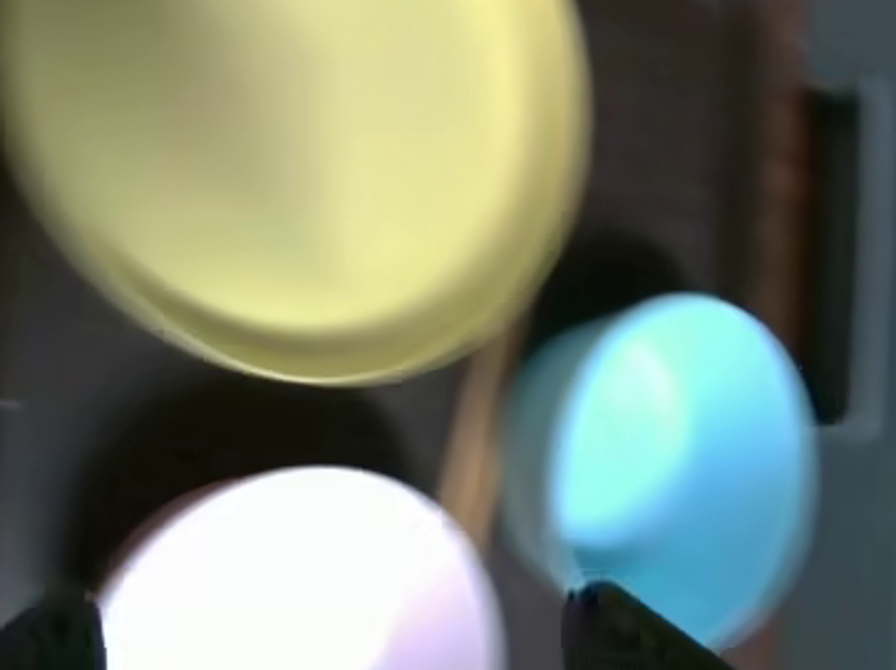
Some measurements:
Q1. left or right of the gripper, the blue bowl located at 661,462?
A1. The blue bowl located at 661,462 lies to the gripper's right.

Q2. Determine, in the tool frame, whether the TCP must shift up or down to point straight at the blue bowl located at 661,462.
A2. For pointing at the blue bowl located at 661,462, the required vertical shift in gripper coordinates is down.

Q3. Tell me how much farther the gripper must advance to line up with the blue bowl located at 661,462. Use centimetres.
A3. Projected onto the approach axis, the distance from the fingertips to the blue bowl located at 661,462 comes to 19.4 centimetres.

